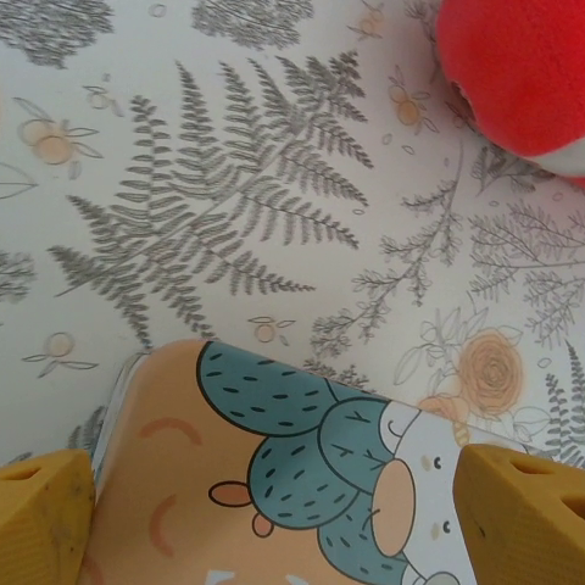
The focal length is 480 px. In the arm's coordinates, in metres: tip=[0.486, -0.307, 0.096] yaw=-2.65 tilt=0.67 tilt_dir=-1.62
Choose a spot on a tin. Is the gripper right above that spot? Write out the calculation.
Tin: at (246, 488)
Spot straight below the gripper: (249, 457)
Gap right in the image ≈ -0.001 m
Gap up in the image ≈ -0.006 m
Image right, in the arm's axes = (cos(yaw), sin(yaw)) = (cos(-2.65), sin(-2.65)) = (-0.882, -0.472)
Image up, in the arm's axes = (-sin(yaw), cos(yaw)) = (0.472, -0.882)
Move = gap right × image right + gap up × image up = -0.001 × (-0.882, -0.472) + (-0.006) × (0.472, -0.882) = (-0.002, 0.006) m
Goal = tip + move = (0.486, -0.307) + (-0.002, 0.006) = (0.484, -0.301) m
Length of the move = √((-0.002)² + 0.006²) = 0.006 m
Lined up (within 0.02 m)? 0.006 < 0.02, so yes
